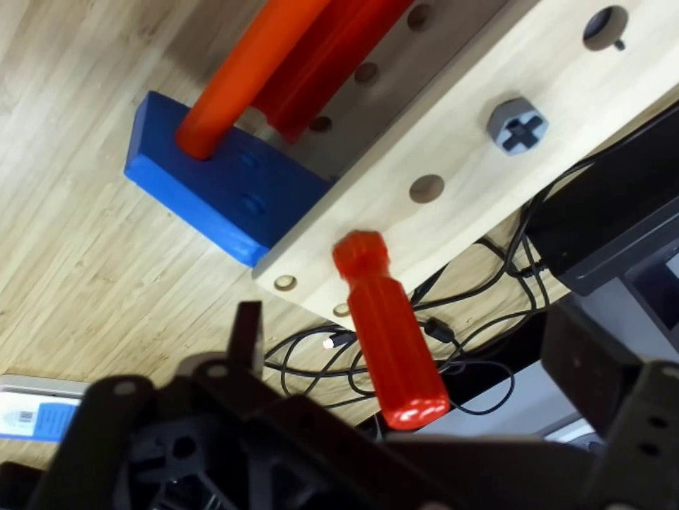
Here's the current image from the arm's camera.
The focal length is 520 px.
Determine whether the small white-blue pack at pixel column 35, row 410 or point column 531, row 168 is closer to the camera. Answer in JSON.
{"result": "point column 531, row 168"}
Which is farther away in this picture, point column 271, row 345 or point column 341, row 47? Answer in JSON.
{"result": "point column 271, row 345"}
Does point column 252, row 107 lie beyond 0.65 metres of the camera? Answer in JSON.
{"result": false}
